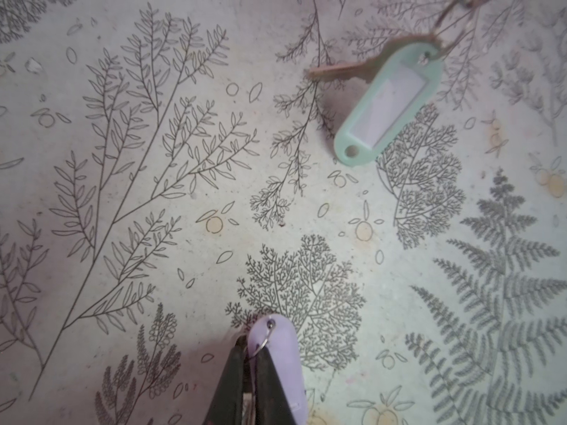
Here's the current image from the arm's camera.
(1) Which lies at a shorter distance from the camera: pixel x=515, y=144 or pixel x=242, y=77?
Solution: pixel x=242, y=77
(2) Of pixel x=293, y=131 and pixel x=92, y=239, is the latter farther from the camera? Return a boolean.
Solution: False
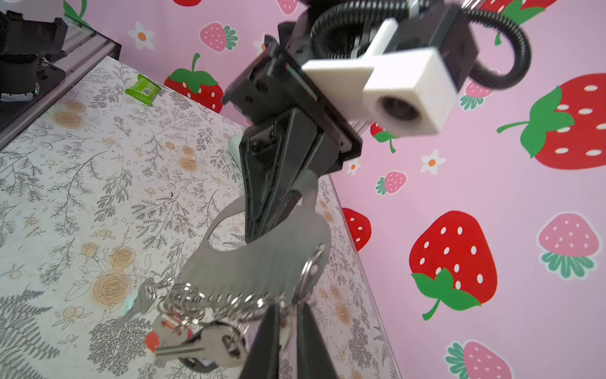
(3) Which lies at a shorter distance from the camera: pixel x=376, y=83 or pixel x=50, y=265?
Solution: pixel x=376, y=83
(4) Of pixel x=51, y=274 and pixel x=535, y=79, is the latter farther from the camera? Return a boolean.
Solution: True
